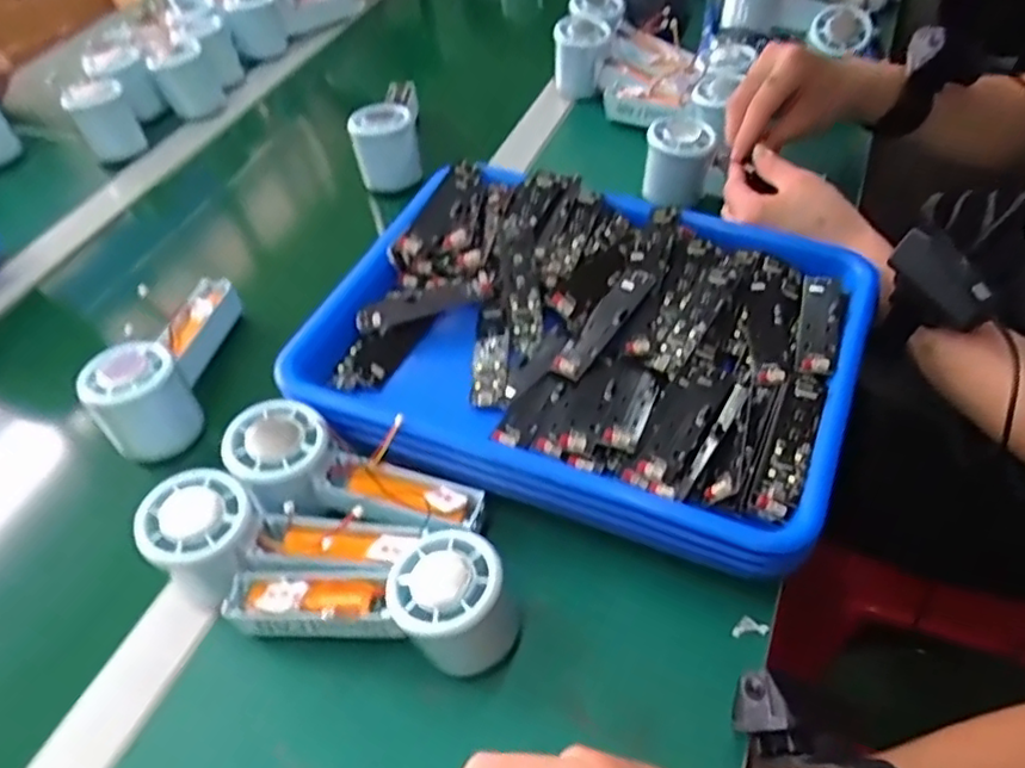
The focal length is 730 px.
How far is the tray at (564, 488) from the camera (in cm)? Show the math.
Opposite edges: (293, 334), (828, 511)
Actual size ≈ 36.5 cm
Size in pixels = √((828 − 293)² + (511 − 334)²) = 564 px
Distance = focal length × actual size ÷ size in pixels = 730 × 36.5 ÷ 564 = 47.2 cm
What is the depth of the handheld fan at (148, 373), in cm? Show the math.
Opposite edges: (84, 410), (240, 299)
Actual size ≈ 13.5 cm
Size in pixels = √((240 − 84)² + (410 − 299)²) = 191 px
Distance = focal length × actual size ÷ size in pixels = 730 × 13.5 ÷ 191 = 51.6 cm
